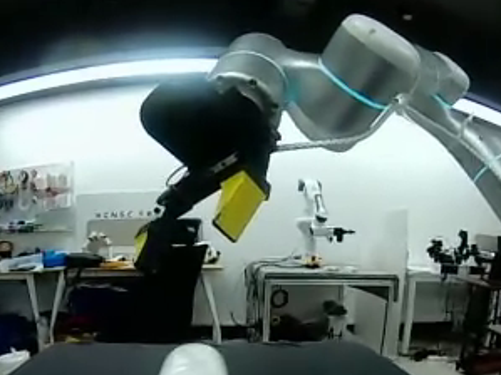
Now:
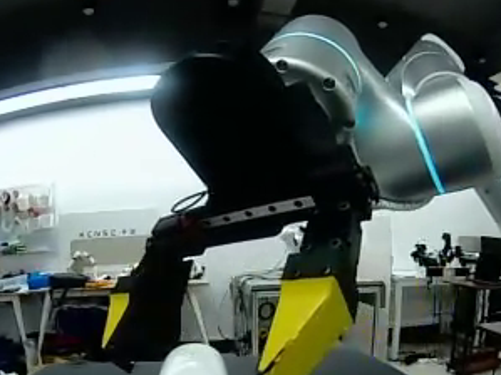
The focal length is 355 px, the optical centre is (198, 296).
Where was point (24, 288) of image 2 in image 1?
[39, 267]
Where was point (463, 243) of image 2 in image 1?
[479, 242]
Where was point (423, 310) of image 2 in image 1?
[435, 307]
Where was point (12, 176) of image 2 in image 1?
[31, 156]
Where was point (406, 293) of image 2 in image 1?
[419, 289]
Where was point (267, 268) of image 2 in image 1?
[282, 256]
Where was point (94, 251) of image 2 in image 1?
[110, 232]
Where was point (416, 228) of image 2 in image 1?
[433, 224]
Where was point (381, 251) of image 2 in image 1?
[396, 245]
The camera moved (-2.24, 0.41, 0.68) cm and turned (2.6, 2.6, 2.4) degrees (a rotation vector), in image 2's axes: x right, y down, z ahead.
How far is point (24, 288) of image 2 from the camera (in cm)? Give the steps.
In image 1: (39, 267)
Lens distortion: too large to triangulate
Depth by eye ≈ 259.5 cm
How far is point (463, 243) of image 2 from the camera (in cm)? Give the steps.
In image 1: (479, 242)
Lens distortion: too large to triangulate
Depth by eye ≈ 302.4 cm
